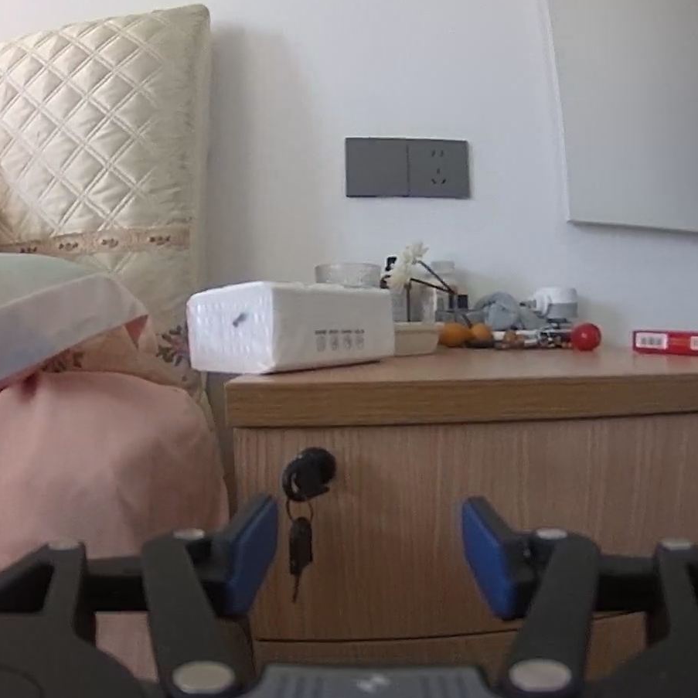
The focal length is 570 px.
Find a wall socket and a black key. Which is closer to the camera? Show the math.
Wall socket: at (406, 167), depth: about 75.4 cm
Black key: at (308, 472), depth: about 30.9 cm
Depths: 30.9 < 75.4
Closer to the camera: black key
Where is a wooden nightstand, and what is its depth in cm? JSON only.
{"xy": [513, 387], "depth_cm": 32.2}
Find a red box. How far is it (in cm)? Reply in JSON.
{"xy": [677, 341], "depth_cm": 48.7}
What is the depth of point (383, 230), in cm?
76.3
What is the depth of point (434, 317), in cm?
71.3
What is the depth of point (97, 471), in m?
0.32
